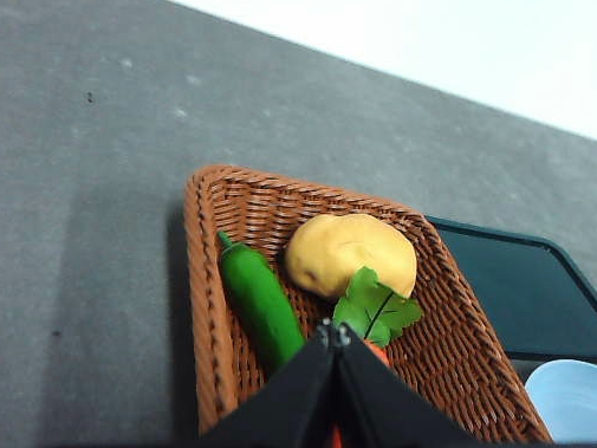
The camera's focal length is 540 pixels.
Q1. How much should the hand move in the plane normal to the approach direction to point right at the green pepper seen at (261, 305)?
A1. left by 4.3 cm, down by 7.8 cm

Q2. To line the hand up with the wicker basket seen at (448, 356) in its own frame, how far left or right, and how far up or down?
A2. right by 7.5 cm, down by 13.0 cm

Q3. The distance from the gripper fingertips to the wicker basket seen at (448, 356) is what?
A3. 24.3 cm

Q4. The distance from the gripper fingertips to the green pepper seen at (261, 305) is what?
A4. 18.6 cm

